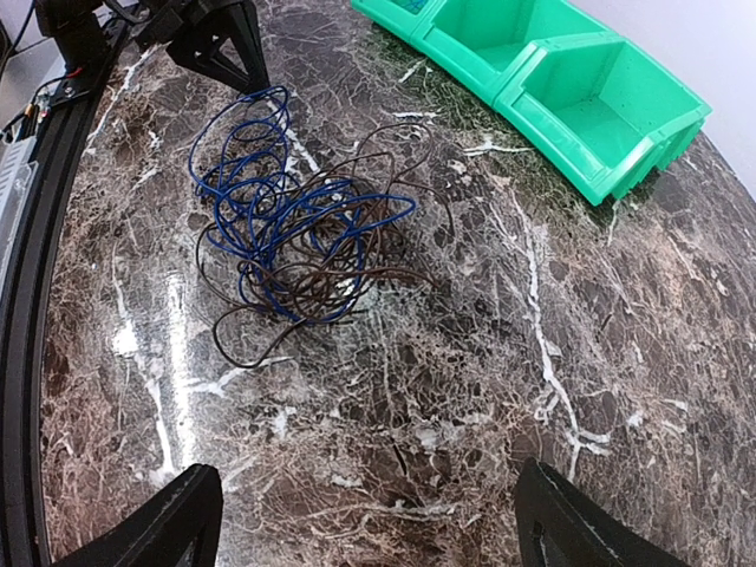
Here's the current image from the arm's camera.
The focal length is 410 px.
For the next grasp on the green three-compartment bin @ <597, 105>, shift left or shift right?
right

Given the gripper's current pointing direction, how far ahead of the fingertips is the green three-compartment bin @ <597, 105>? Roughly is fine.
34cm

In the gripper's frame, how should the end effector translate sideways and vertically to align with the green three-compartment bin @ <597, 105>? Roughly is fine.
right 24cm and up 11cm

